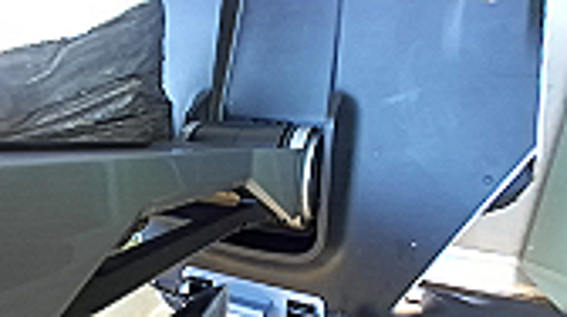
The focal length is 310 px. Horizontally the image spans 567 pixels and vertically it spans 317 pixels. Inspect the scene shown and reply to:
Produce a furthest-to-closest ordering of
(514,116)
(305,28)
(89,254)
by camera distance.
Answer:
1. (305,28)
2. (514,116)
3. (89,254)

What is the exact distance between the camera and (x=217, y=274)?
44.5cm

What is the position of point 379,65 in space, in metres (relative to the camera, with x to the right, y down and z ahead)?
(0.123, -0.118, 0.386)

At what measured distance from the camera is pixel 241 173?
22.2 centimetres

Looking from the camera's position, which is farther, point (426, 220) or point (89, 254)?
point (426, 220)

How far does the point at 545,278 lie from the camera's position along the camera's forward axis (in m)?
0.508

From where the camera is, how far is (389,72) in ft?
1.250

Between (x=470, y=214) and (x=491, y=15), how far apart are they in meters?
0.227

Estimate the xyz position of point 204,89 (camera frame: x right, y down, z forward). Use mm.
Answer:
(-121, -107, 470)

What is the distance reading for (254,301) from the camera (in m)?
0.416

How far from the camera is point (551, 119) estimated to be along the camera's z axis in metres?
0.533

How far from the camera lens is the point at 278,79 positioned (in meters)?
0.459

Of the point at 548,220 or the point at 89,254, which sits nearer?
the point at 89,254

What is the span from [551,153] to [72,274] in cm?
70.2

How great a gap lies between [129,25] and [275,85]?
24.9 cm

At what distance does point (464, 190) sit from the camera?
0.340m

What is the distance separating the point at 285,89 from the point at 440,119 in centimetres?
21.3

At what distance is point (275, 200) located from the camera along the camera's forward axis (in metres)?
0.272

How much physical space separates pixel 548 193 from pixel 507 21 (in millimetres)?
359

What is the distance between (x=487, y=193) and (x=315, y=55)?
10.95 inches

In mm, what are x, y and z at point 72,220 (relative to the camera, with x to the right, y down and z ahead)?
(-80, 24, 116)

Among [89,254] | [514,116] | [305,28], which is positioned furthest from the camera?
[305,28]

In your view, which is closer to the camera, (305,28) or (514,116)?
(514,116)
